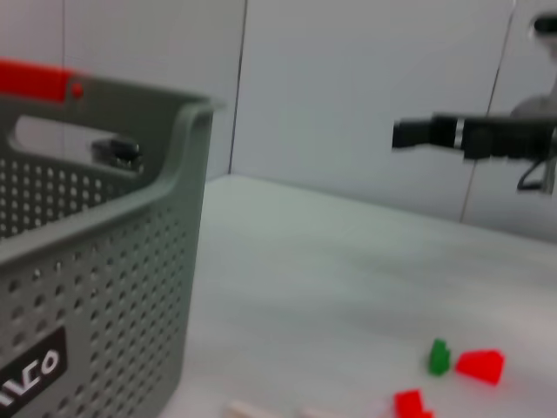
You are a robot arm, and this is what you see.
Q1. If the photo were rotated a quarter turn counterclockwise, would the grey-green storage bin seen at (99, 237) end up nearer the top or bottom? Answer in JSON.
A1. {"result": "bottom"}

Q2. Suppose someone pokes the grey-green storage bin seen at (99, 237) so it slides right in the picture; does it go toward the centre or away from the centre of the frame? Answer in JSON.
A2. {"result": "toward the centre"}

